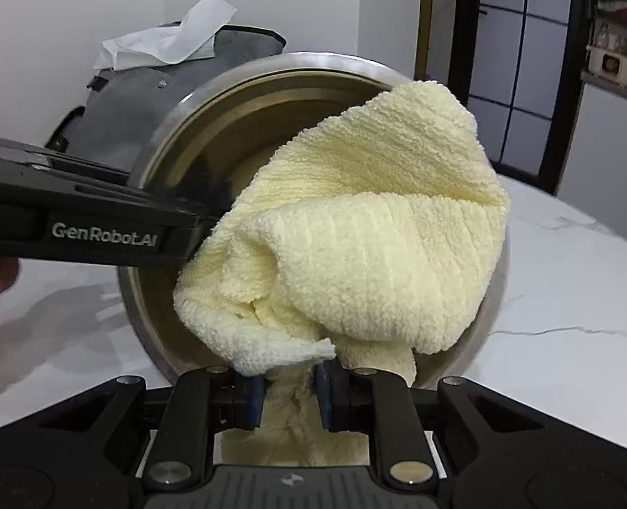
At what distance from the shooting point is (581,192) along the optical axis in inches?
57.12

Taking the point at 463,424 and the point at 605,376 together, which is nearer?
the point at 463,424

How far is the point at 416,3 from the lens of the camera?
2.196 feet

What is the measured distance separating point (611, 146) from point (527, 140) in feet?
2.42

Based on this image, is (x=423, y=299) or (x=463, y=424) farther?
(x=423, y=299)

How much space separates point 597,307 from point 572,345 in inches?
2.16

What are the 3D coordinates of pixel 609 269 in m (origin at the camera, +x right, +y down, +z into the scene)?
(0.244, 0.012, 0.275)

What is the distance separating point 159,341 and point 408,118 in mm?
115

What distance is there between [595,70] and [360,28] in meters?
1.36

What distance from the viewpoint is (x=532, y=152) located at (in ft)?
6.57

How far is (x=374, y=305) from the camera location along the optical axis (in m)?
0.12

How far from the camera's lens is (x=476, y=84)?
201.0 centimetres

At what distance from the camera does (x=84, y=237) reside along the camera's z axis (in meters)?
0.10

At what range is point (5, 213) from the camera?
0.08 meters

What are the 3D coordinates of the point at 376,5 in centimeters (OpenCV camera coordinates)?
(10.4, -39.4, 56.1)

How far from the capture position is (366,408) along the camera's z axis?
88 mm

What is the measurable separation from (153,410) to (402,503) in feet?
0.20

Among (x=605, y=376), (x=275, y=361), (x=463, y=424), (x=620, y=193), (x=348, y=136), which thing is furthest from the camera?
(x=620, y=193)

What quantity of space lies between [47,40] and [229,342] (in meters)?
0.77

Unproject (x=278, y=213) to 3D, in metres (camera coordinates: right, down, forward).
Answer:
(-0.010, -0.012, 0.119)

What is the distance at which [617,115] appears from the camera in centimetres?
120.5

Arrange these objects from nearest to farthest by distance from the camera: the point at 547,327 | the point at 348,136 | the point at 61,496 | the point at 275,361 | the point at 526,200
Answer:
1. the point at 61,496
2. the point at 275,361
3. the point at 348,136
4. the point at 547,327
5. the point at 526,200

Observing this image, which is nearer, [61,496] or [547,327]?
[61,496]
